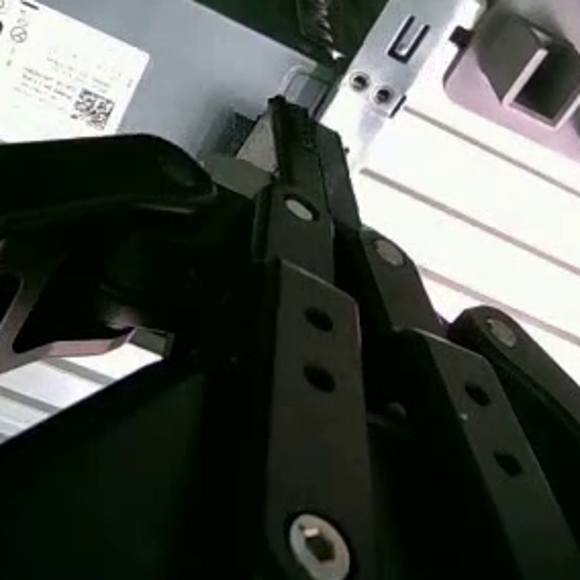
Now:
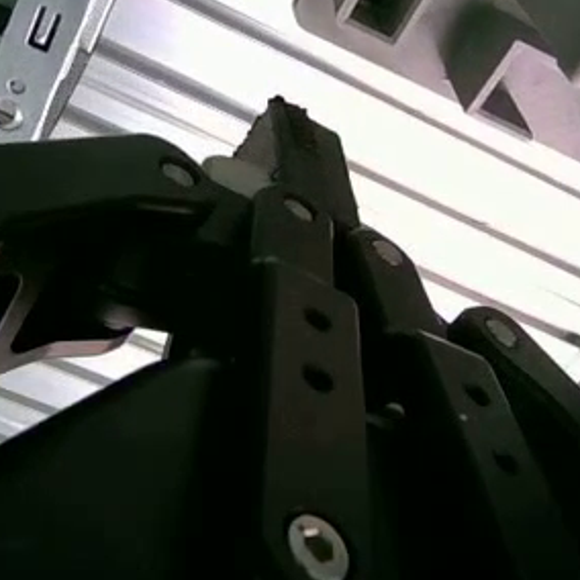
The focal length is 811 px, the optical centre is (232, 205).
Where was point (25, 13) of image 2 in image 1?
hidden
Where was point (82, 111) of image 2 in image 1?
hidden
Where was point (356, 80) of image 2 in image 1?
[495, 148]
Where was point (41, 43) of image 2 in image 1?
hidden
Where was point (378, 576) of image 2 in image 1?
on the gripper
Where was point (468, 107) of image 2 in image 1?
out of view
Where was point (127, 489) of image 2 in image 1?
on the gripper
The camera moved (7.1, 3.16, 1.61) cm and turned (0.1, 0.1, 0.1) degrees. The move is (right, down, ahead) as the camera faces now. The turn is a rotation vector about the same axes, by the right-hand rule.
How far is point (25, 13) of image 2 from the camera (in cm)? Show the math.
Match in image 1: hidden, so can't triangulate
Depth by eye ≈ 19.5 cm
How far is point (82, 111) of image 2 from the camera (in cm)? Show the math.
Match in image 1: hidden, so can't triangulate
Depth by eye ≈ 39.8 cm
